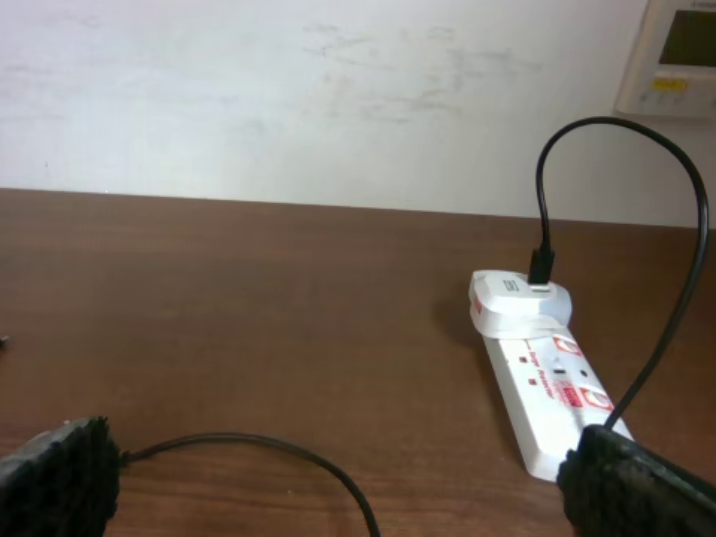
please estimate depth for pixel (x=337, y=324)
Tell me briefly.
In camera coordinates, pixel (x=337, y=324) has a depth of 40.8 centimeters.

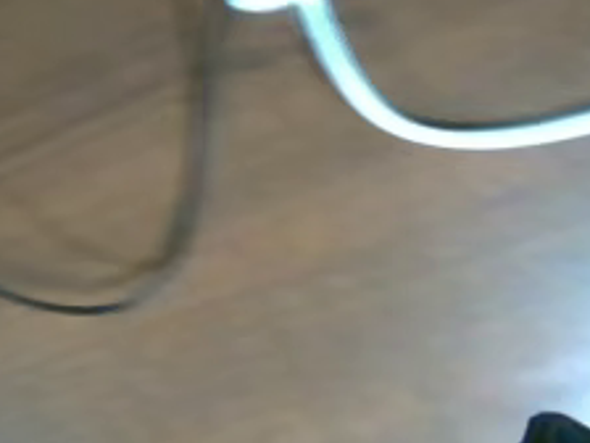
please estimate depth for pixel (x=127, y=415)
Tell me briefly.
In camera coordinates, pixel (x=127, y=415) has a depth of 44.7 centimeters.

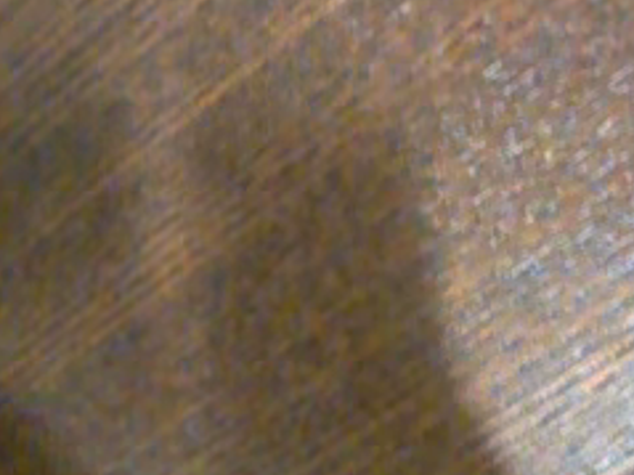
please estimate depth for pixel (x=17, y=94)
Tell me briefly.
In camera coordinates, pixel (x=17, y=94) has a depth of 10.5 centimeters.

